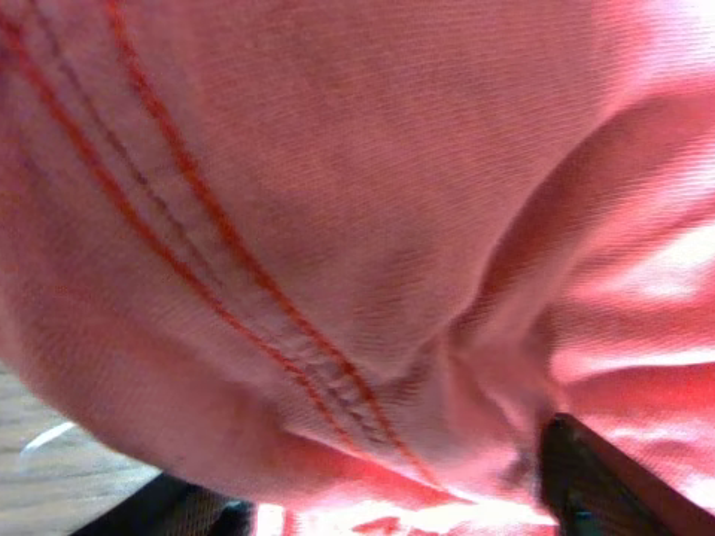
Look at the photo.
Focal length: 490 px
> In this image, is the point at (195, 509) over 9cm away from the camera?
no
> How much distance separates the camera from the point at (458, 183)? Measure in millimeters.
75mm
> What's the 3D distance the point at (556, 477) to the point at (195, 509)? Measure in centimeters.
6.0cm
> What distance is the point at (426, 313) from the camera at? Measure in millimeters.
80mm
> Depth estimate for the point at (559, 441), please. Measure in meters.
0.082m
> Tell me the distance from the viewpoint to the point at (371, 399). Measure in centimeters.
8.7cm
